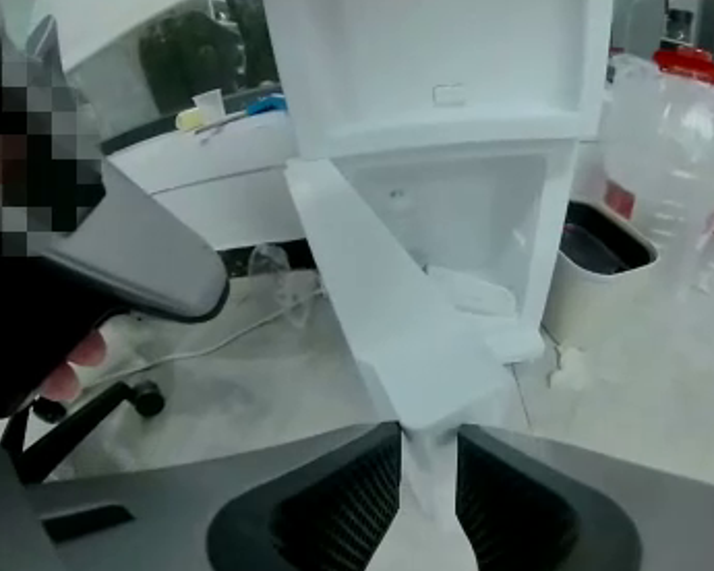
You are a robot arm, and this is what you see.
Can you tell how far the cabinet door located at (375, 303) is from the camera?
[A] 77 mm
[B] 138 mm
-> [B]
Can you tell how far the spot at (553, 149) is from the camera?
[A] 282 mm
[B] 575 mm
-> [A]
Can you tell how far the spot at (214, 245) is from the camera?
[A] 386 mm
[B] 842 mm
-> [B]
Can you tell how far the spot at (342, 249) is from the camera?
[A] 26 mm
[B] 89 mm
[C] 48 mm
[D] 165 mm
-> [D]
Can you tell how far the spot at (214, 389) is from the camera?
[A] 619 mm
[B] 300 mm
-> [A]
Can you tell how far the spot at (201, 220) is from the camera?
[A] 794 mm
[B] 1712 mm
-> [A]
